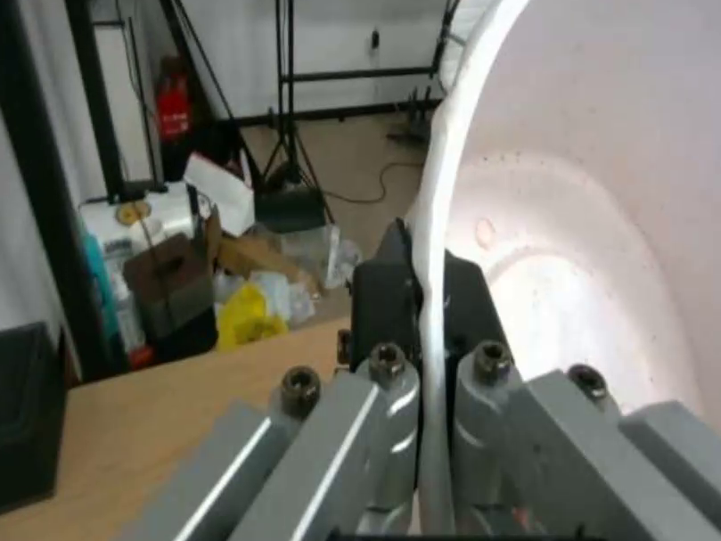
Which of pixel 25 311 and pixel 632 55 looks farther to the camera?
pixel 25 311

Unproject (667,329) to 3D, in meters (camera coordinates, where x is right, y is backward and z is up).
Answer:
(0.168, -0.231, -0.024)

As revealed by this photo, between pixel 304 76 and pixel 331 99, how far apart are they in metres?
0.353

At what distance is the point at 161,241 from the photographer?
980 millimetres

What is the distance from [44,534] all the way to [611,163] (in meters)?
0.599

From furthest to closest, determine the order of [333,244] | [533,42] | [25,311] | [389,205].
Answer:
[389,205] > [333,244] > [25,311] > [533,42]

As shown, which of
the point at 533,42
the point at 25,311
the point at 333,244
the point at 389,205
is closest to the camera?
the point at 533,42

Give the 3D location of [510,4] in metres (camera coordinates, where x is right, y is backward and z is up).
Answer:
(0.049, -0.138, 0.065)

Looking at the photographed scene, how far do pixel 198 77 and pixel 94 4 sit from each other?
1045 mm

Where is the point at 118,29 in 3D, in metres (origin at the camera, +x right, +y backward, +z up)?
(-0.777, -1.379, 0.580)

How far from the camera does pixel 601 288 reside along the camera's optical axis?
230 mm

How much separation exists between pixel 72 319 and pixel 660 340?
2.464 feet

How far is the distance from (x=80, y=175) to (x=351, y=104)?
218.8cm

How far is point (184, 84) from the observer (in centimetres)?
245.3

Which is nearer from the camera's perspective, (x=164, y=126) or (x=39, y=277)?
(x=39, y=277)

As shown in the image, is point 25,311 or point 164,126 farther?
point 164,126

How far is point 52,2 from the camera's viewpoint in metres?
1.044

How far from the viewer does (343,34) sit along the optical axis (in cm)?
284.8

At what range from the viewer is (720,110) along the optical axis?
7.88 inches

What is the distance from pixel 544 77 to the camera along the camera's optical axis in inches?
7.80

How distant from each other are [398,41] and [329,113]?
0.624 m

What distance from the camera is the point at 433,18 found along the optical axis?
9.975 ft

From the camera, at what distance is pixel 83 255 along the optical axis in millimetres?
662
